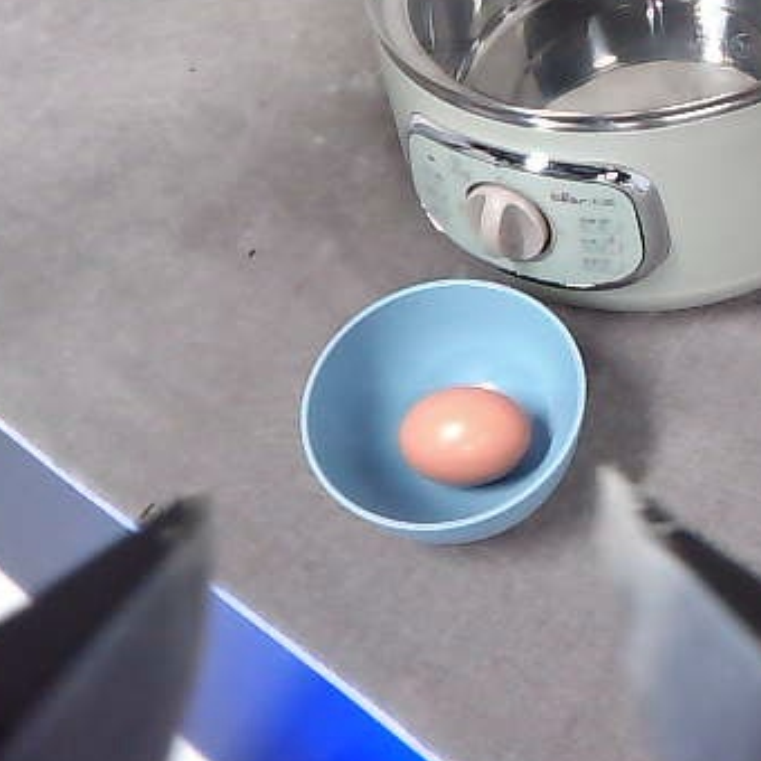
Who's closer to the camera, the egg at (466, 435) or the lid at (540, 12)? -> The egg
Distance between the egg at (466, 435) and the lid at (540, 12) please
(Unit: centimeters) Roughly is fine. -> 24 cm
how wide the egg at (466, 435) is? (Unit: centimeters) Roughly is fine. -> 4 cm
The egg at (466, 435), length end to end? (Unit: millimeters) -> 58 mm
